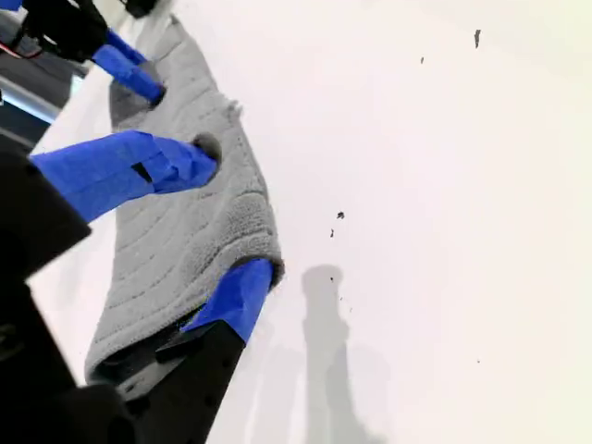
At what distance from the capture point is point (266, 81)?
0.932 ft

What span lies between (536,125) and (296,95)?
143 mm

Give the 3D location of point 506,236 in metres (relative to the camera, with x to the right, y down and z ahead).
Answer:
(0.068, 0.005, 0.137)

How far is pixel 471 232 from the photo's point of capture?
0.145m

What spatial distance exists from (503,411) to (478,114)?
106 mm

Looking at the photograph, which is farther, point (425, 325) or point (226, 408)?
point (226, 408)

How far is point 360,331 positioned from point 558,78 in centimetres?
11.3

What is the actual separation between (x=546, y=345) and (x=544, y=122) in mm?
75

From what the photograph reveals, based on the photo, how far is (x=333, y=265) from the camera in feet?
0.586

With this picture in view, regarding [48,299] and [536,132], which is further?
[48,299]

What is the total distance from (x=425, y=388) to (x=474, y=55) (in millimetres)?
132

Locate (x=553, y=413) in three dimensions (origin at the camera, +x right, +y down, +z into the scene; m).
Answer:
(0.067, 0.051, 0.110)

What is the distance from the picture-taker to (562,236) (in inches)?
4.96

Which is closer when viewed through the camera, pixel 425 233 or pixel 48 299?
pixel 425 233

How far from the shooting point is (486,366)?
124 millimetres

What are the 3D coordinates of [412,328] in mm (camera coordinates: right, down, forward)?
(39, 37, 144)

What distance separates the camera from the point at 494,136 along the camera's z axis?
15.5cm

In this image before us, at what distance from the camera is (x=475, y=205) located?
0.148m

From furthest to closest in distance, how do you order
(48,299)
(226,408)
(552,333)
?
(48,299) > (226,408) > (552,333)

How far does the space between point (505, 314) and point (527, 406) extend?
26 millimetres

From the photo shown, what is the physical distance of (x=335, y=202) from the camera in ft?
0.635

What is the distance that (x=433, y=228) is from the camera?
155 mm

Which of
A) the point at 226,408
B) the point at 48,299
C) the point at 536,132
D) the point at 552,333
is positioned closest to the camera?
the point at 552,333
